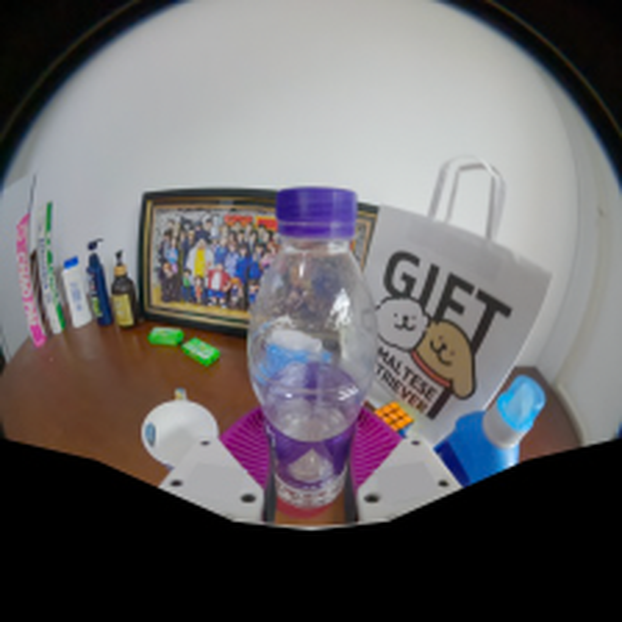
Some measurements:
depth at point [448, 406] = 12 inches
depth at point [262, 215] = 20 inches
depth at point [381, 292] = 16 inches
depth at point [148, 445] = 7 inches
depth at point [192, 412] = 10 inches
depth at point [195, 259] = 21 inches
